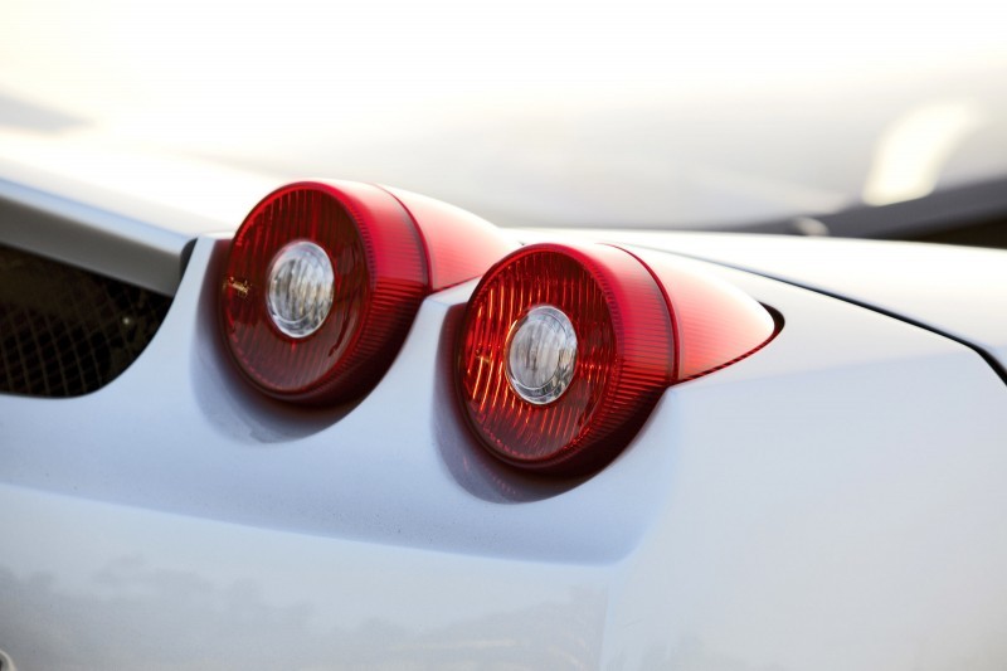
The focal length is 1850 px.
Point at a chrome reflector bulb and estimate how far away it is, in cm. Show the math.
Position in the image: (541, 354)
Edge pixels: (536, 404), (546, 305)
Size in the image = √((546 - 536)² + (404 - 305)²) = 100 px
Physical size ≈ 6.0 cm
Distance = focal length · physical size / size in the image = 1850 · 6.0 / 100 = 111.0 cm
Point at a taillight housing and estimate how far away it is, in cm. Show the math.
Position in the image: (589, 348)
Edge pixels: (458, 390), (748, 297)
Size in the image = √((748 - 458)² + (390 - 297)²) = 305 px
Physical size ≈ 18.4 cm
Distance = focal length · physical size / size in the image = 1850 · 18.4 / 305 = 111.6 cm
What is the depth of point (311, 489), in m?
1.15
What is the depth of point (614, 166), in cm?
147.0
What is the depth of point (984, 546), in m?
1.12
